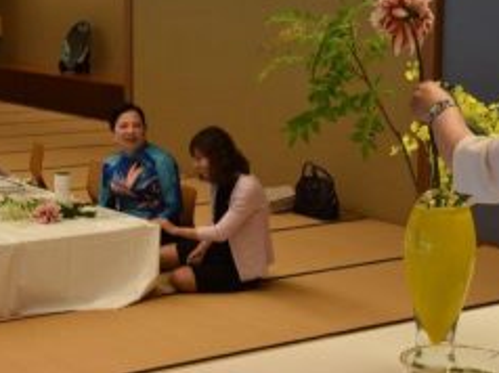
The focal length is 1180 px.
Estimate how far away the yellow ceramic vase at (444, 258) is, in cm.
217.6
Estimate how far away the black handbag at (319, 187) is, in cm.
713.3
